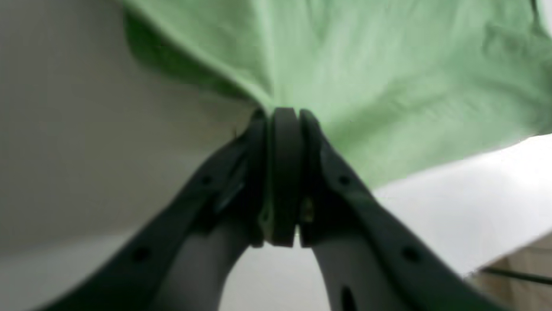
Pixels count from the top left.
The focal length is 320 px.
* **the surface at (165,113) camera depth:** 21.7 centimetres
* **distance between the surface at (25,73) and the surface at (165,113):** 8.0 centimetres
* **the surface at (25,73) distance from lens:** 18.6 centimetres
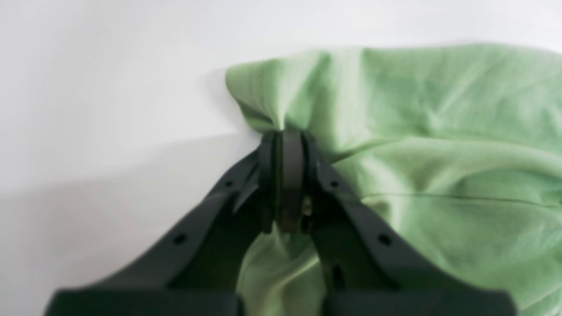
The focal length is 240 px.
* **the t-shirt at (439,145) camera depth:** 11.3 centimetres
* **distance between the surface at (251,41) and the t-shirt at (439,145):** 10.0 centimetres
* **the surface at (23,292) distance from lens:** 12.9 centimetres
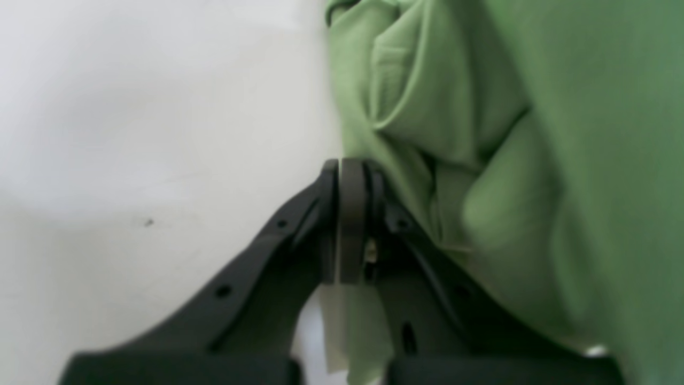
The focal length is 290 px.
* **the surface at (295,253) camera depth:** 8.0 centimetres
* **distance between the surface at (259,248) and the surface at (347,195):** 3.2 centimetres
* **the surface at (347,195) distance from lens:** 9.3 centimetres
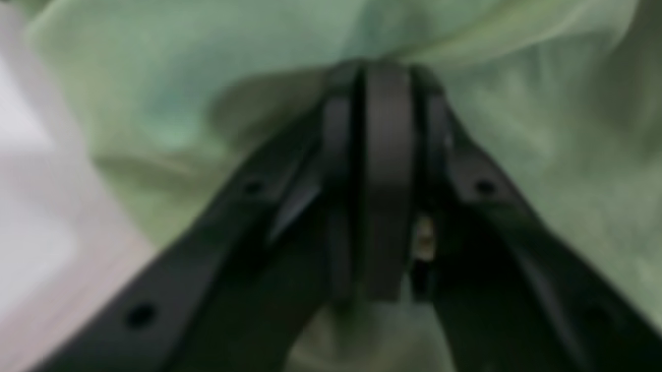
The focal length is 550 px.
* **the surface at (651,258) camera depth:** 14.2 centimetres
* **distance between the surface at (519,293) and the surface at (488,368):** 1.6 centimetres
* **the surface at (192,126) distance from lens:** 10.9 centimetres
